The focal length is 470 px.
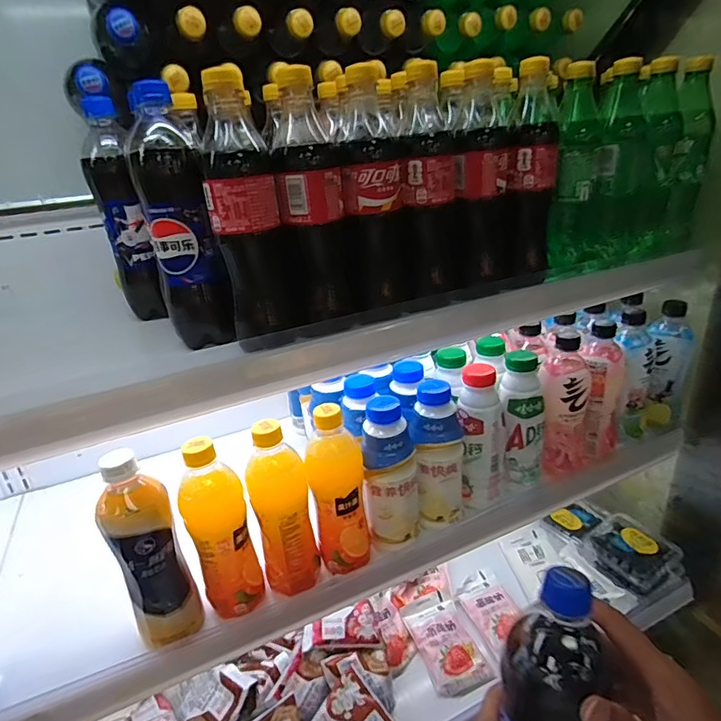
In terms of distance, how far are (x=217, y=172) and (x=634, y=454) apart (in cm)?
69.2

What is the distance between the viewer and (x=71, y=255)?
645 mm

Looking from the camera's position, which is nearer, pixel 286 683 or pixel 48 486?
pixel 286 683

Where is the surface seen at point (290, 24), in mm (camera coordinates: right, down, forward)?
(-84, -400, 560)

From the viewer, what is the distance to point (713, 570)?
830 millimetres

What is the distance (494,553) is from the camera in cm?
88.2

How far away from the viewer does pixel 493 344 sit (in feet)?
2.10

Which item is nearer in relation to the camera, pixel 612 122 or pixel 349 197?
pixel 349 197

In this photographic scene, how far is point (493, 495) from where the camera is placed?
611 mm

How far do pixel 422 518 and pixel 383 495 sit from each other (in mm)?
89

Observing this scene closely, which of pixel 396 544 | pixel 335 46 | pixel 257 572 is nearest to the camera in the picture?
pixel 257 572

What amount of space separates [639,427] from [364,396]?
43.3cm

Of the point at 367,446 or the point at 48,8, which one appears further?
the point at 48,8

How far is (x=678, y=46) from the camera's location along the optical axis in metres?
0.71

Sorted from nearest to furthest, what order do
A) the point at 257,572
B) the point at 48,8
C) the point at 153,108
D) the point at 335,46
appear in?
the point at 153,108 → the point at 257,572 → the point at 335,46 → the point at 48,8

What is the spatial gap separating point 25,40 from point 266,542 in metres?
1.16

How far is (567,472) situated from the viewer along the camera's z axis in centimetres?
65.1

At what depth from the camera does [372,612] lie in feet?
2.35

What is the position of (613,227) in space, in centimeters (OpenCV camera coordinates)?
(31.6, -16.5, 58.7)

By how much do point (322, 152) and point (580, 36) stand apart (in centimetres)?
61.9

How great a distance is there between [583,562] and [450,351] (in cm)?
48.6

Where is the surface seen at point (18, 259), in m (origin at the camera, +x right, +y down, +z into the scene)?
(-0.457, -0.135, 0.631)

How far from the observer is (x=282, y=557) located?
0.50m
